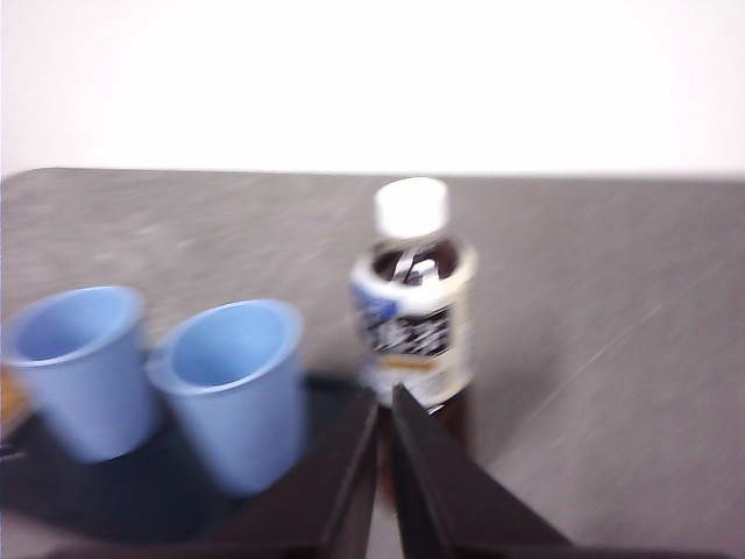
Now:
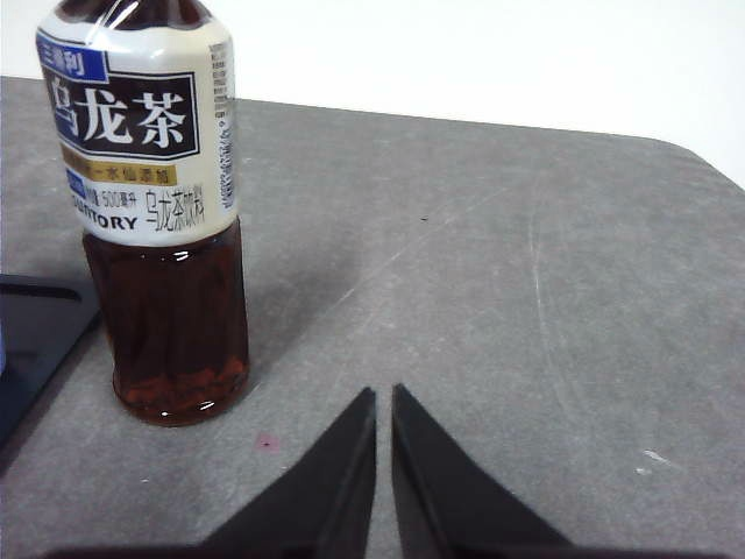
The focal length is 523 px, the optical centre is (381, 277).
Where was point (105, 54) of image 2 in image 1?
[397, 302]
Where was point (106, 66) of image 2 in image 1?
[397, 310]
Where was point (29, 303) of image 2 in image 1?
[316, 394]
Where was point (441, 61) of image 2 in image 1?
[647, 123]
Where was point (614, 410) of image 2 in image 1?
out of view
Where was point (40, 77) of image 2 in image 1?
[295, 172]
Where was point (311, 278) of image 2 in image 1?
[520, 376]
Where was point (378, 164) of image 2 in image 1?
[581, 242]
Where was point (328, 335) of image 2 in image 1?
[538, 438]
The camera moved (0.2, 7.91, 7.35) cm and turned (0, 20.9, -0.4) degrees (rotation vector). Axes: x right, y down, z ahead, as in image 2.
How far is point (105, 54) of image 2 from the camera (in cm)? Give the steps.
In image 1: (397, 302)
Lens distortion: small
With the camera's turn undone = (397, 302) rotated by (0, -20.9, 0.4) degrees = (199, 303)
Parallax in y = 303 - 54 = 249 px
Pixels from centre = 303 - 277 = 26 px
Depth = (focal length * move down - pixels from centre * move ahead) / parallax = (523 * 7.91 - 26 * 7.35) / 249 = (4136.93 - 191.1) / 249 = 3945.83 / 249 = 15.8 cm
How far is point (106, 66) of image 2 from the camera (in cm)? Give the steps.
In image 1: (397, 310)
Lens distortion: small
With the camera's turn undone = (397, 310) rotated by (0, -20.9, 0.4) degrees = (199, 311)
Parallax in y = 311 - 66 = 245 px
Pixels from centre = 311 - 277 = 34 px
Depth = (focal length * move down - pixels from centre * move ahead) / parallax = (523 * 7.91 - 34 * 7.35) / 245 = (4136.93 - 249.9) / 245 = 3887.03 / 245 = 15.9 cm
